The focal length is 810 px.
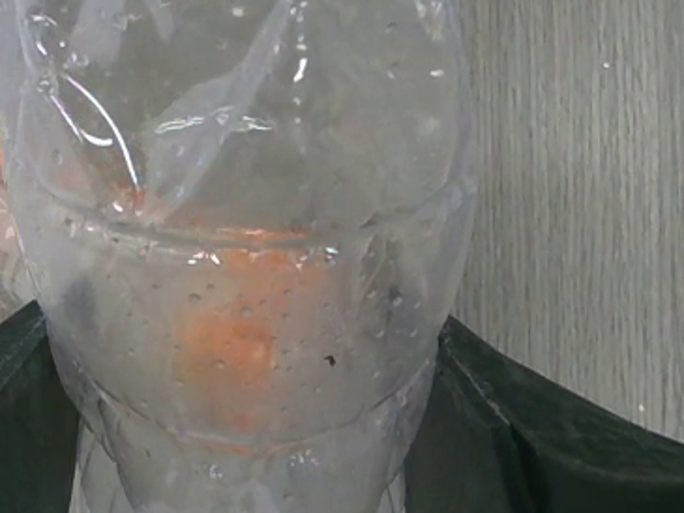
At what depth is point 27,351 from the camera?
106 mm

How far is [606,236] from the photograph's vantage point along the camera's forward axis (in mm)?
284

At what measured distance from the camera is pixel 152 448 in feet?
0.31

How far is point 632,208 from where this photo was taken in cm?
28.2

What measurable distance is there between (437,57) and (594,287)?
95 millimetres

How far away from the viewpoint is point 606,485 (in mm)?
60

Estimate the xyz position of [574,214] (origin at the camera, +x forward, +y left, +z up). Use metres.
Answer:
(0.286, -0.078, 0.015)

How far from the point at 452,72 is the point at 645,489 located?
248 millimetres

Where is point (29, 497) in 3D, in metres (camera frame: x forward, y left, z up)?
(0.103, 0.041, -0.031)

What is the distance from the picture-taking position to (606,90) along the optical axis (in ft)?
0.92

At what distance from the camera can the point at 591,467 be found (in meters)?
0.07

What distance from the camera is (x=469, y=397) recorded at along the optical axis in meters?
0.10

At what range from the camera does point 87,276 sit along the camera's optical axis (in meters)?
0.08

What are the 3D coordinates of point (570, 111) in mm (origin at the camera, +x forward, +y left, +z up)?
(285, -77, 50)
